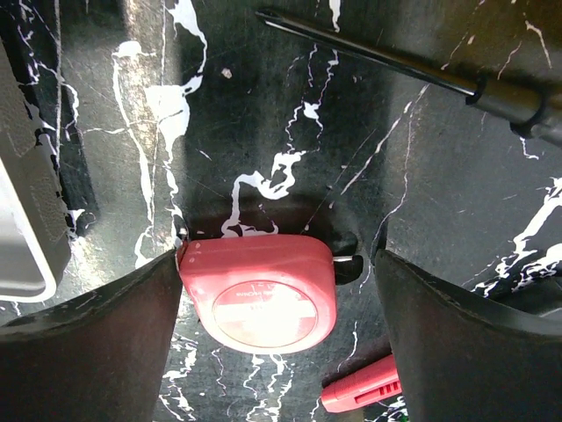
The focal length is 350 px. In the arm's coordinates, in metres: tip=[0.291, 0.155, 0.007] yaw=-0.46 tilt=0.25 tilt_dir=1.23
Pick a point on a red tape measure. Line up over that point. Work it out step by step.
Red tape measure: pixel (259, 294)
Spot straight below the gripper: (280, 259)
Error right in the image ≈ -0.007 m
Error up in the image ≈ -0.001 m
Image right, in the arm's axes = (cos(yaw), sin(yaw)) = (cos(-0.46), sin(-0.46)) = (0.896, -0.444)
Image up, in the arm's axes = (-sin(yaw), cos(yaw)) = (0.444, 0.896)
Move = error right * image right + error up * image up = -0.007 * (0.896, -0.444) + (-0.001) * (0.444, 0.896) = (-0.007, 0.002) m
New position = tip + move = (0.291, 0.155) + (-0.007, 0.002) = (0.284, 0.157) m
Distance to move = sqrt((-0.007)^2 + 0.002^2) = 0.007 m
Lined up before moving (within 0.02 m)? 0.007 < 0.02, so yes
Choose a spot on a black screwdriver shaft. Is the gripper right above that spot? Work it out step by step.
Black screwdriver shaft: pixel (395, 66)
Spot straight below the gripper: (280, 259)
Error right in the image ≈ 0.036 m
Error up in the image ≈ 0.079 m
Image right, in the arm's axes = (cos(yaw), sin(yaw)) = (cos(-0.46), sin(-0.46)) = (0.896, -0.444)
Image up, in the arm's axes = (-sin(yaw), cos(yaw)) = (0.444, 0.896)
Move = error right * image right + error up * image up = 0.036 * (0.896, -0.444) + 0.079 * (0.444, 0.896) = (0.067, 0.055) m
New position = tip + move = (0.291, 0.155) + (0.067, 0.055) = (0.358, 0.210) m
Distance to move = sqrt(0.067^2 + 0.055^2) = 0.087 m
Lined up (within 0.02 m)? 0.087 >= 0.02, so no
